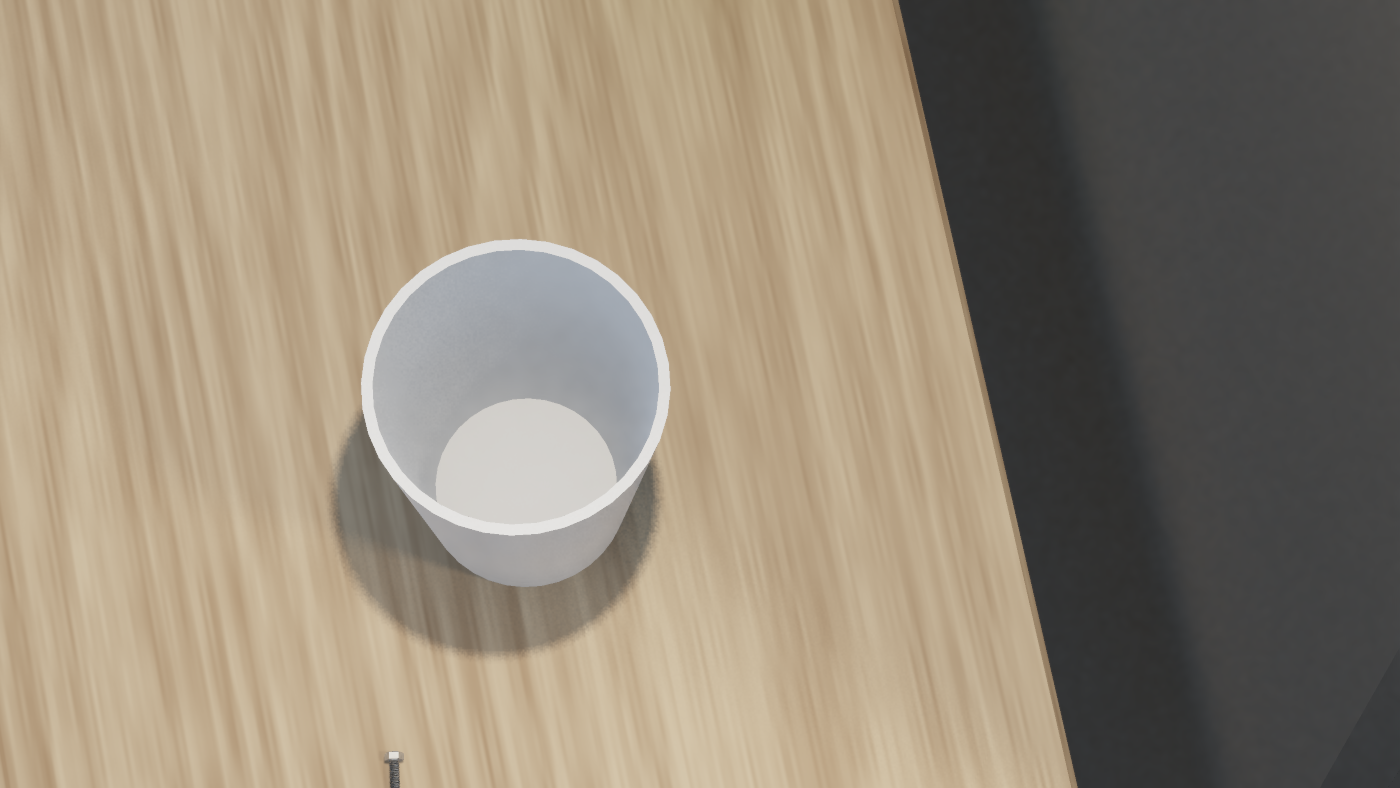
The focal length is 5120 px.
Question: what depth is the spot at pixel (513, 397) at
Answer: 1.46 m

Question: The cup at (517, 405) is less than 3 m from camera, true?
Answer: Yes

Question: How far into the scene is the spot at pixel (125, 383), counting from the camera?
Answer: 1.47 m

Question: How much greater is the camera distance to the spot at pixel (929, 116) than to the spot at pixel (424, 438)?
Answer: 0.40 m

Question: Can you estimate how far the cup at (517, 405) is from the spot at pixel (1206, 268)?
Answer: 0.25 m

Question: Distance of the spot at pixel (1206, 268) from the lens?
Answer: 1.29 m

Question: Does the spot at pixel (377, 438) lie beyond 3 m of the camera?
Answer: No

